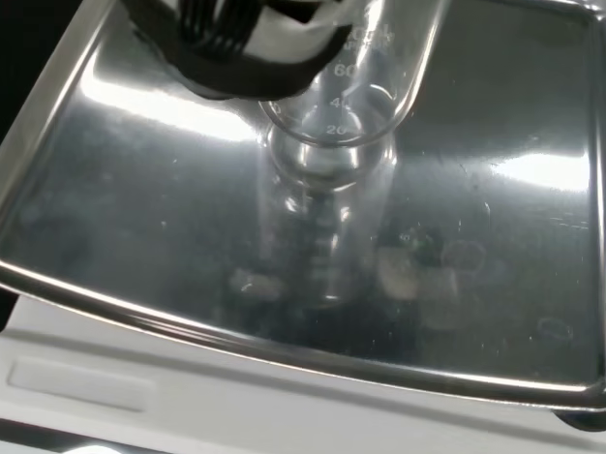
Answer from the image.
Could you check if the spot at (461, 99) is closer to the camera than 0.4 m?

Yes.

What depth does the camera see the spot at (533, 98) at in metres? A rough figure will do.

Approximately 0.20 m.

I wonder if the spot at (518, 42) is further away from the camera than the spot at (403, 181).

Yes.

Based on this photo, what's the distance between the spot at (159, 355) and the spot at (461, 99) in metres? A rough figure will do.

Approximately 0.13 m.

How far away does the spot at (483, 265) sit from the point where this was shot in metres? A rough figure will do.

Approximately 0.17 m.

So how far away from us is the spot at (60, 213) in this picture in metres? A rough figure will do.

Approximately 0.18 m.

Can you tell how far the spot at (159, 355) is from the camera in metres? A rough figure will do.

Approximately 0.17 m.

